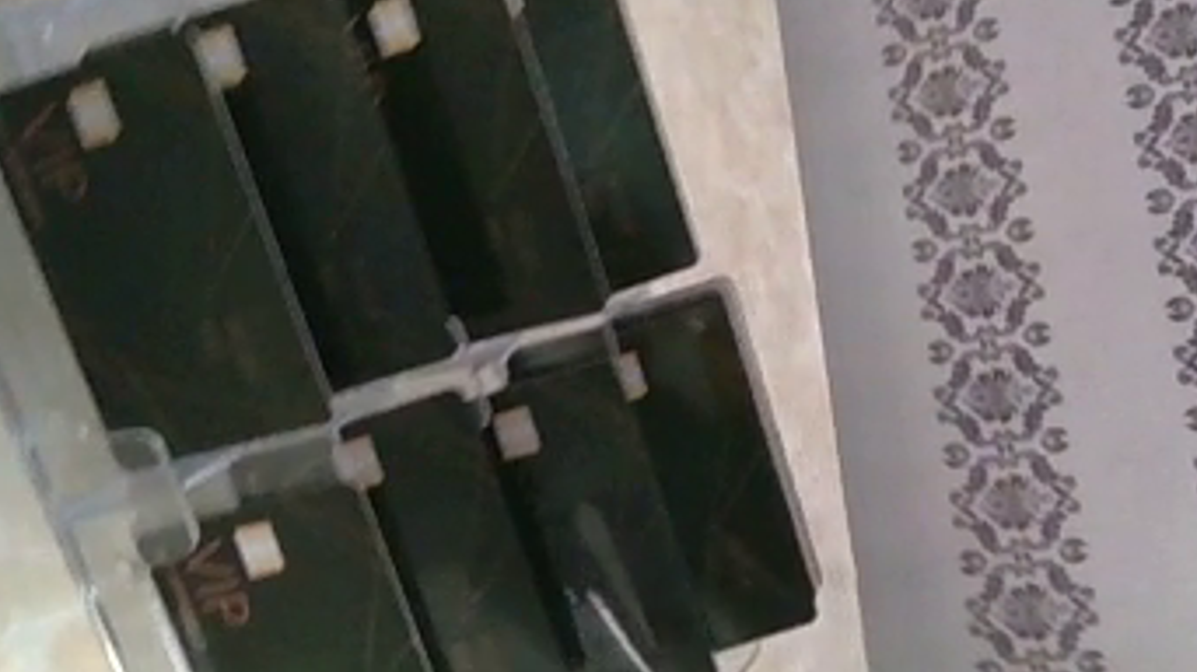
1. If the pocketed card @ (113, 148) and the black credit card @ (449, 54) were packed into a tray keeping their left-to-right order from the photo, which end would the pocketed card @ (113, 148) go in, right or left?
Left
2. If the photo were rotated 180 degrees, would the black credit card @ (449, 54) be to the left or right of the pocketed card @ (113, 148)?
Left
